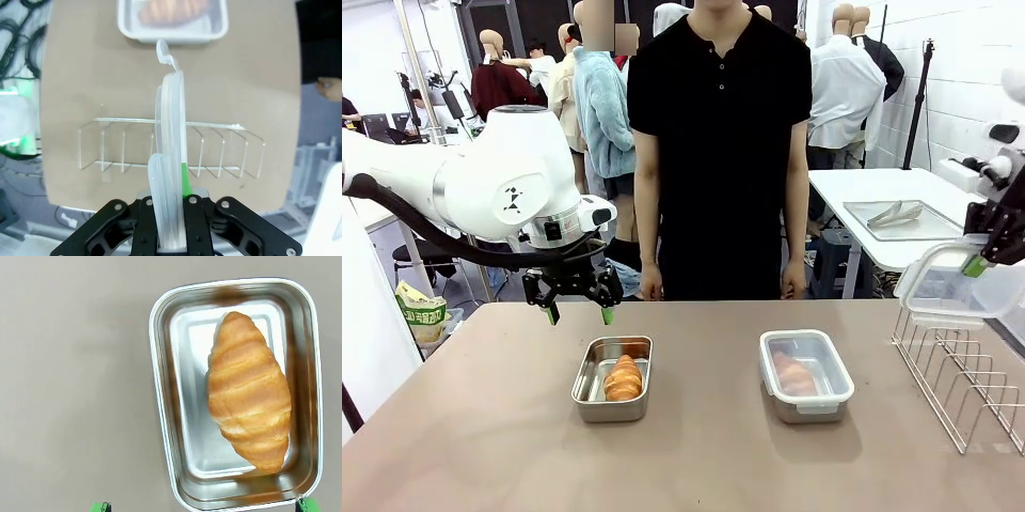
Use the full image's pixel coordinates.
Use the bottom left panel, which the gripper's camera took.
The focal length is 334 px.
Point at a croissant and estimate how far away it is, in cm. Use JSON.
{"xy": [248, 393], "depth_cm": 25.8}
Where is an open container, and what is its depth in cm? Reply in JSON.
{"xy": [165, 421], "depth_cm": 26.1}
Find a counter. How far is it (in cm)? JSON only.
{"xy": [19, 375], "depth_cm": 30.1}
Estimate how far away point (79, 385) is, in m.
0.303
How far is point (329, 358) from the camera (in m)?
0.295
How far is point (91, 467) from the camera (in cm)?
32.4
